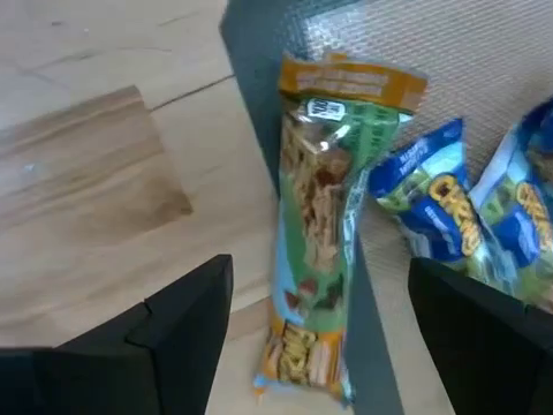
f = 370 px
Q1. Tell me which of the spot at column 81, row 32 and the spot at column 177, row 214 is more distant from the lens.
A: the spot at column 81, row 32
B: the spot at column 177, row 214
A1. B

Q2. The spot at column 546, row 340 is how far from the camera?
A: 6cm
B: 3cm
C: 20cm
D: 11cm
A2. A

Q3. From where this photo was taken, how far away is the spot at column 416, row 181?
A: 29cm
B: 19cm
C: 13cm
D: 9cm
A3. C

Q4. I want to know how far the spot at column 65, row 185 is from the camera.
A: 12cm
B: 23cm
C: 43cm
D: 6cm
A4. A

